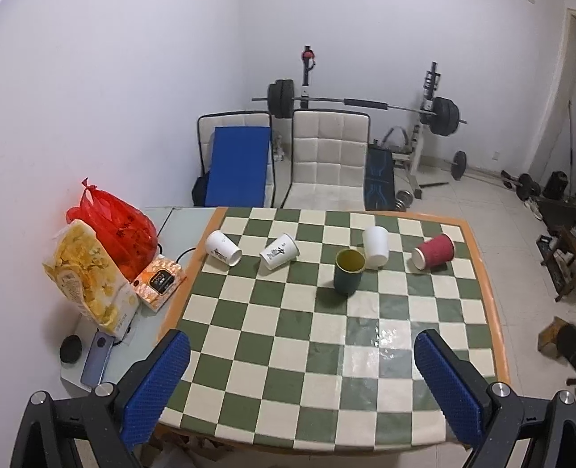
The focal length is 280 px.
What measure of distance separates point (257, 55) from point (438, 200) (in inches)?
77.49

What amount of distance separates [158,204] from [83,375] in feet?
2.55

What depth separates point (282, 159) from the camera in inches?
99.72

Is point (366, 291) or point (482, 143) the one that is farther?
point (482, 143)

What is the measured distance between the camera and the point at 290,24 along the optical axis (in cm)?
171.7

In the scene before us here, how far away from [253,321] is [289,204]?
2.804 ft

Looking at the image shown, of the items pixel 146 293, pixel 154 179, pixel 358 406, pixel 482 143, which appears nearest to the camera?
pixel 358 406

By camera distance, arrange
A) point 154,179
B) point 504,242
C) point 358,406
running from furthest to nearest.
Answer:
point 504,242 > point 154,179 > point 358,406

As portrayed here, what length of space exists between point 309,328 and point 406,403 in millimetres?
286

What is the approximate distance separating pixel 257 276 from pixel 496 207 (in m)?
2.48

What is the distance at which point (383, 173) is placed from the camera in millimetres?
2019

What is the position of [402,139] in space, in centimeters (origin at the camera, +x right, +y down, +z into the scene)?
(106.0, -90.1, 230.8)

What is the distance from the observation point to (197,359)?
55.3cm

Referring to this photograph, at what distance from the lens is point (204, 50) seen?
121.7cm

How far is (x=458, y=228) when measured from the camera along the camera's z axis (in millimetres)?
819

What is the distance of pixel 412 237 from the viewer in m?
0.80

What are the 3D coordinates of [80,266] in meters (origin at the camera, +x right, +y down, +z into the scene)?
(-0.445, 0.060, 0.459)

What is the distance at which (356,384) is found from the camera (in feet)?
1.64

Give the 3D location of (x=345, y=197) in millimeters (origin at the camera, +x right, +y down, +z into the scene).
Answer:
(303, -195, 1426)

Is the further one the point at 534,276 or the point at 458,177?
the point at 458,177

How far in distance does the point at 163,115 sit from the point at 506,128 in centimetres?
296.3

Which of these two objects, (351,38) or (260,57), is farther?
(260,57)

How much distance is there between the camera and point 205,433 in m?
0.43
